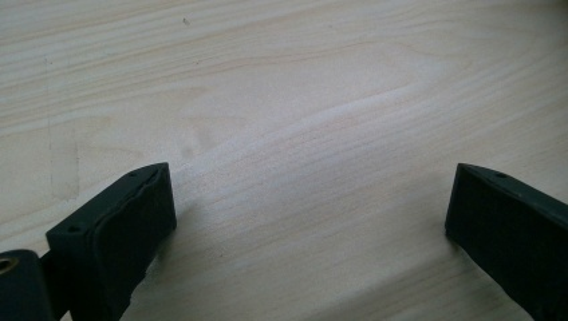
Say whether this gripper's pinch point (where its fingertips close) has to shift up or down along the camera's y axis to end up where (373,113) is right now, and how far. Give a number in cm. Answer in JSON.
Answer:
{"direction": "up", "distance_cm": 2.7}

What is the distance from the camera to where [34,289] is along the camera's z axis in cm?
4.9

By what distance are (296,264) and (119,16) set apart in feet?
0.484

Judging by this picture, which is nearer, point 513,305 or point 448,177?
point 513,305

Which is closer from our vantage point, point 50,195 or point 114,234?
point 114,234

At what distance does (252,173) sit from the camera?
0.106 meters

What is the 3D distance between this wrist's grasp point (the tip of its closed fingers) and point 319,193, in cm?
1.2

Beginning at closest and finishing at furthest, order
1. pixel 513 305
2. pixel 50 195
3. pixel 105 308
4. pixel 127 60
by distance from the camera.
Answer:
pixel 105 308 → pixel 513 305 → pixel 50 195 → pixel 127 60

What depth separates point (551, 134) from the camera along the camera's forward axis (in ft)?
0.369

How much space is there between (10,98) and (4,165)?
0.034 metres

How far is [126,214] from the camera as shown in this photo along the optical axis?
0.065 metres

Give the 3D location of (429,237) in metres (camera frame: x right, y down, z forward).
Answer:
(0.048, 0.025, 0.095)

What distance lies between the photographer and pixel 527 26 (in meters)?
0.140

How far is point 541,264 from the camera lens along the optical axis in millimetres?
61

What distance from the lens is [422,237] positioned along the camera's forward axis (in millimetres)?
95

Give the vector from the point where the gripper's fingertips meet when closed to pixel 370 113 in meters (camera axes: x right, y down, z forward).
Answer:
(0.025, -0.027, 0.004)

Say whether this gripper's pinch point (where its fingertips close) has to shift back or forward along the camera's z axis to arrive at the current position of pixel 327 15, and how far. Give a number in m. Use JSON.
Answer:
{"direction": "forward", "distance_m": 0.031}

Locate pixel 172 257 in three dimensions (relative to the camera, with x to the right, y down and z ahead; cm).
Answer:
(-3.6, 3.1, 9.3)

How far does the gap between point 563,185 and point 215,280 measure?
12.5 cm

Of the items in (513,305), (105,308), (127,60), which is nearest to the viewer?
(105,308)

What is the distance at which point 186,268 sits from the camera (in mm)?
92

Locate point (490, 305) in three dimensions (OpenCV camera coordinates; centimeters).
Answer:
(6.1, 4.3, 8.5)

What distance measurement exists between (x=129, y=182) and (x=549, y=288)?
0.320 feet

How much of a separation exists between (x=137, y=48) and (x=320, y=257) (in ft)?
0.406

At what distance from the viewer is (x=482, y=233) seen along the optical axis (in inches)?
2.92

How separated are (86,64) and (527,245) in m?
0.171
